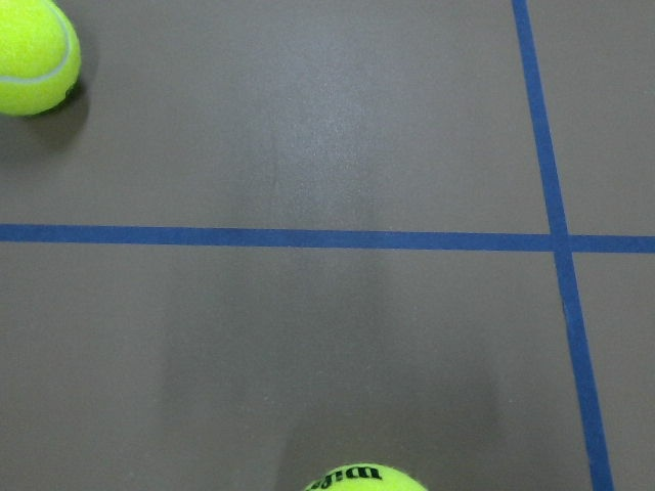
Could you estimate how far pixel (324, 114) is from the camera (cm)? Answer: The camera is 27.3cm from pixel (324, 114).
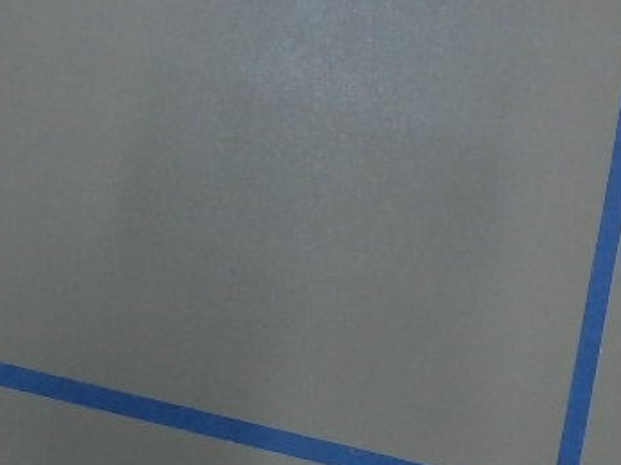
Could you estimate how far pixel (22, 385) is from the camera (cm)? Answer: The camera is 36.0cm from pixel (22, 385).
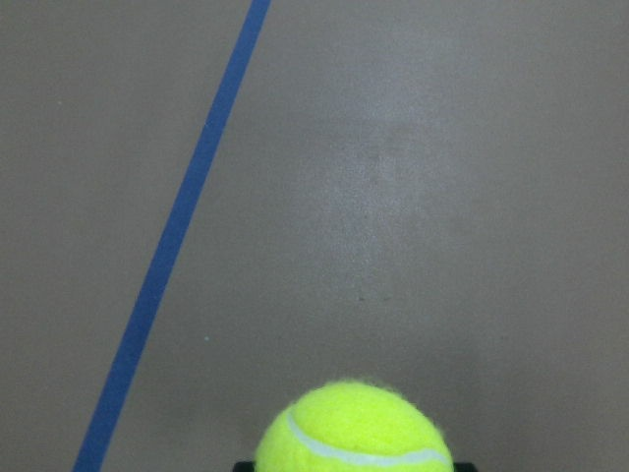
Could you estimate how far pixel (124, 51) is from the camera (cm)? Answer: The camera is 26.9cm from pixel (124, 51).
